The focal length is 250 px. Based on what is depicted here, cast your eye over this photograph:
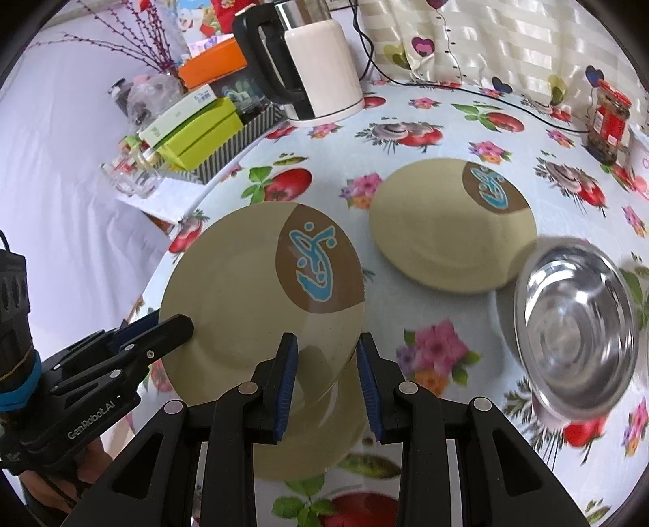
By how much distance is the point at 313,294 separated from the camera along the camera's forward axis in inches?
5.44

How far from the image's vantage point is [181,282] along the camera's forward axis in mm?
163

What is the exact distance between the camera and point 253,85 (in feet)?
1.403

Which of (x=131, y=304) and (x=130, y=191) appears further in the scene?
(x=131, y=304)

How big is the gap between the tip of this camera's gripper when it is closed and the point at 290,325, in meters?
0.024

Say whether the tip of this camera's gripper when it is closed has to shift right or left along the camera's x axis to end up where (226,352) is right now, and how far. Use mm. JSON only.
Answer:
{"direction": "left", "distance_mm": 62}

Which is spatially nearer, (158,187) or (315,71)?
(315,71)

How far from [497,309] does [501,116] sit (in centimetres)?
33.6

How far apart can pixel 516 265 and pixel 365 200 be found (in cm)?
15.4

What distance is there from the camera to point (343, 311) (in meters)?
0.126

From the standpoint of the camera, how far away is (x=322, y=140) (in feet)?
1.076

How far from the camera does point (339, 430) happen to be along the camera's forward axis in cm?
13.6

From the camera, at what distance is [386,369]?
8.9cm

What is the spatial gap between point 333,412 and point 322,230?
11.5 cm

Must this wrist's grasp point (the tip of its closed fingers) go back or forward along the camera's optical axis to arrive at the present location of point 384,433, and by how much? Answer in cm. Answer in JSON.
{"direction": "back", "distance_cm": 6.7}

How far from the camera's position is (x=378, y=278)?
7.66 inches

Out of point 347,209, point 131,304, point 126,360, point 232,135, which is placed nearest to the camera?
point 126,360

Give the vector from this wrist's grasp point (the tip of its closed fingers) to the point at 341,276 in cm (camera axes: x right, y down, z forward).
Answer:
(0.9, -3.6, 0.5)

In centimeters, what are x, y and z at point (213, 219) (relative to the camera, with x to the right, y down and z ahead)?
(-15.0, -7.8, 31.3)

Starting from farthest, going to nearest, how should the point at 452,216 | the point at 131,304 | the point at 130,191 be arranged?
the point at 131,304 > the point at 130,191 > the point at 452,216

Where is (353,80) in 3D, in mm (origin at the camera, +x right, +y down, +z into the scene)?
(48, -320, 315)

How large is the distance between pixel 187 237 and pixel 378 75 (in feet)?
1.649

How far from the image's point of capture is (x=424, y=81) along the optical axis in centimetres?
37.5

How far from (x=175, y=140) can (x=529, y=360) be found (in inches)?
20.48

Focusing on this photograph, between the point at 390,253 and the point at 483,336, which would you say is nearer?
the point at 483,336

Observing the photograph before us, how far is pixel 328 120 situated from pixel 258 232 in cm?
29.4

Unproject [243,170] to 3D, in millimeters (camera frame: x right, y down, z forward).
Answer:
(-125, -166, 352)
